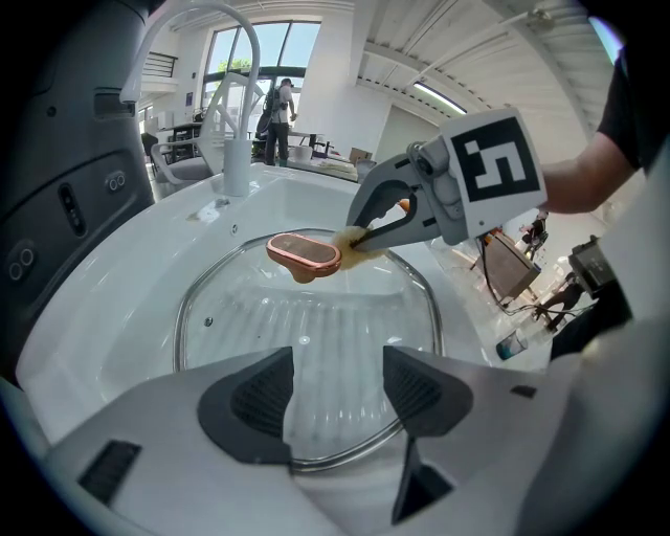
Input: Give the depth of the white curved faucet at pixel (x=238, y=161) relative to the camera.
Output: Approximately 24.1 centimetres.
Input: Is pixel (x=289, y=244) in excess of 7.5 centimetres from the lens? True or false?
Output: true
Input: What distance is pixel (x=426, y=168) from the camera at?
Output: Looks like 10.9 centimetres.
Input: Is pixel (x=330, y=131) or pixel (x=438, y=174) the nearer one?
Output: Pixel (x=438, y=174).
